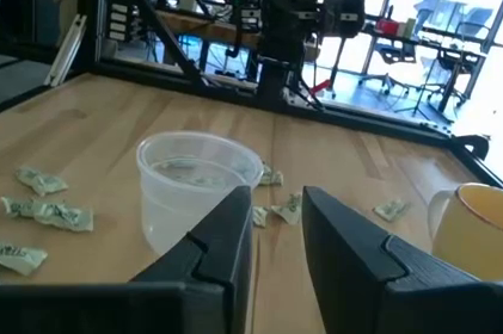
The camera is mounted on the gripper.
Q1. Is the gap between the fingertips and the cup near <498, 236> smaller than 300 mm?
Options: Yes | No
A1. Yes

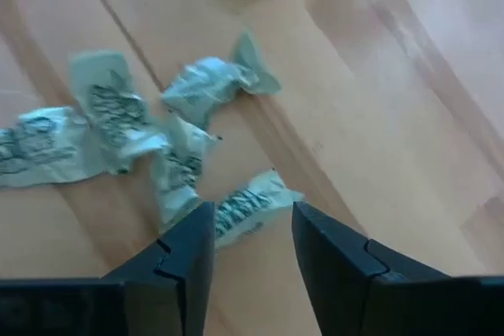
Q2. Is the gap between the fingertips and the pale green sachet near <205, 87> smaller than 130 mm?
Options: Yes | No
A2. Yes

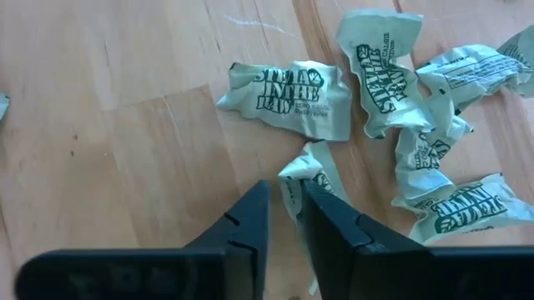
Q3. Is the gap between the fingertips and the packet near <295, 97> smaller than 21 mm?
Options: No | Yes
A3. No

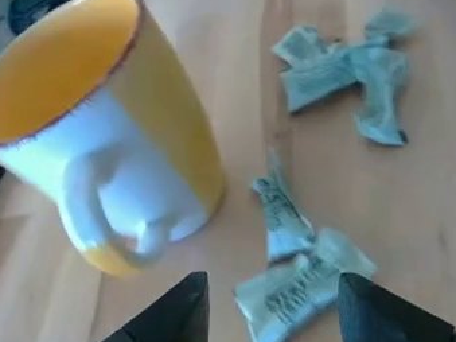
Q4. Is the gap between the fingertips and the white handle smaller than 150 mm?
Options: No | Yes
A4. Yes

